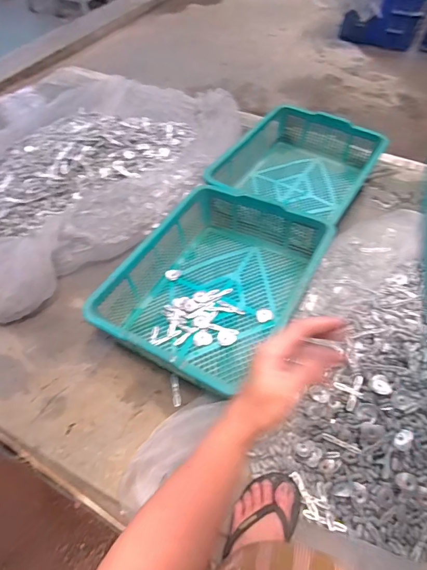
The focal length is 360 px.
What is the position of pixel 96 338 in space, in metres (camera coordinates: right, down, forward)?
(-0.260, 0.120, 0.808)

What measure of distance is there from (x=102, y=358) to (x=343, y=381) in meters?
0.499

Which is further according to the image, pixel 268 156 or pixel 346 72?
pixel 346 72

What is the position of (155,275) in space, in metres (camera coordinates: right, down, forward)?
(-0.144, -0.024, 0.892)

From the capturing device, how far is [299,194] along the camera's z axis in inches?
43.23

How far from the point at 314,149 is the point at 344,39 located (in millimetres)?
1378

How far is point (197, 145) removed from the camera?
1217mm

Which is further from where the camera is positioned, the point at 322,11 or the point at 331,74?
the point at 322,11

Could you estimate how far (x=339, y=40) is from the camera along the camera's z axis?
7.078 ft

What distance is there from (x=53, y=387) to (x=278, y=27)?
7.750 feet

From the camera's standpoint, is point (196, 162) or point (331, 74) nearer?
point (196, 162)

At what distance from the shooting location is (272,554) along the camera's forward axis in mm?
276

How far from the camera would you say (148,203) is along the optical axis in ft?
3.415

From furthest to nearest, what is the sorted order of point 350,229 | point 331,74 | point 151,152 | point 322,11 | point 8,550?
point 322,11 → point 331,74 → point 151,152 → point 350,229 → point 8,550

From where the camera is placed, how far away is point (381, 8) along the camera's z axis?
1893 mm

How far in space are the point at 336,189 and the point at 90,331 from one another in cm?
82.4

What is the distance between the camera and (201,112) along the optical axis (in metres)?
1.256

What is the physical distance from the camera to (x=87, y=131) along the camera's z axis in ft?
3.639

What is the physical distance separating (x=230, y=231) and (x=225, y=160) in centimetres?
19.5

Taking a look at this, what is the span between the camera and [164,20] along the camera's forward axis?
7.233 feet

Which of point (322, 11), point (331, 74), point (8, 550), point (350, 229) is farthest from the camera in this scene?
point (322, 11)

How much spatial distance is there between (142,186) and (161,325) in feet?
1.489

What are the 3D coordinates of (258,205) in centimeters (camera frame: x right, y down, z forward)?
(11.6, -20.3, 92.7)
